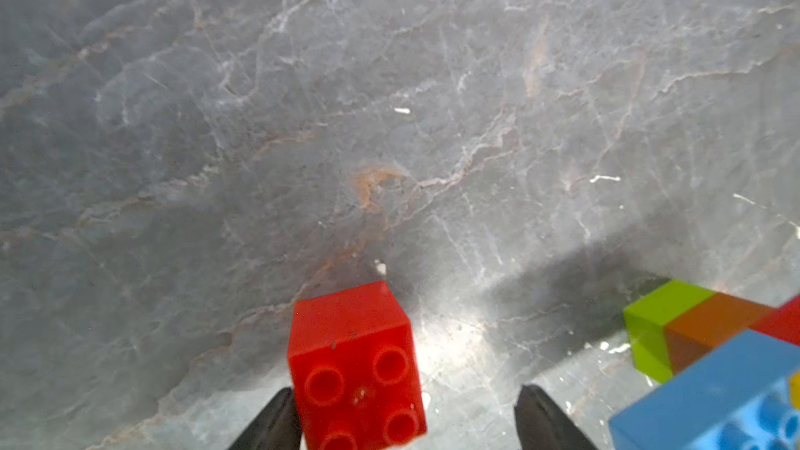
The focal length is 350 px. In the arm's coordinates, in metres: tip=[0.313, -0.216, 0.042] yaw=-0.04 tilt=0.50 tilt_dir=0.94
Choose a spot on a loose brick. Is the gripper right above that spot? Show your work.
Loose brick: pixel (357, 373)
Where the gripper would land: (408, 416)
Error right in the image ≈ -0.015 m
Error up in the image ≈ 0.014 m
Image right, in the arm's axes = (cos(yaw), sin(yaw)) = (cos(-0.04), sin(-0.04)) = (0.999, -0.040)
Image up, in the arm's axes = (-sin(yaw), cos(yaw)) = (0.040, 0.999)
Move = error right × image right + error up × image up = -0.015 × (0.999, -0.040) + 0.014 × (0.040, 0.999) = (-0.014, 0.015) m
New position = tip + move = (0.313, -0.216) + (-0.014, 0.015) = (0.299, -0.201) m
Length of the move = √((-0.014)² + 0.015²) = 0.021 m
Lined up (within 0.02 m)? 0.021 ≥ 0.02, so no
